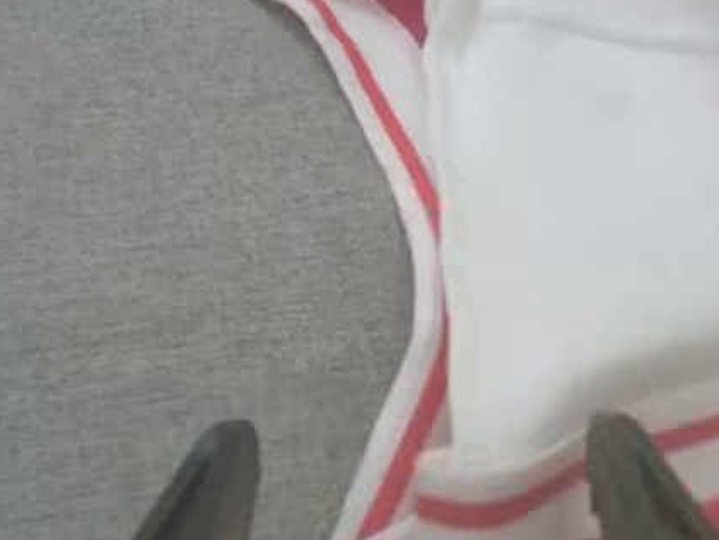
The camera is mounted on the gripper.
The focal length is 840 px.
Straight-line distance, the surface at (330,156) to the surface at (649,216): 0.062 m.
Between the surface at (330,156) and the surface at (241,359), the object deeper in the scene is the surface at (330,156).
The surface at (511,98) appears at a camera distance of 0.167 m.
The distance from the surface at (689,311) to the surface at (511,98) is 0.058 m.
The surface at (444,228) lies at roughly 0.150 m from the camera.
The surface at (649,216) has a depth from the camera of 0.148 m.
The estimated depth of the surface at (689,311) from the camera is 0.132 m.
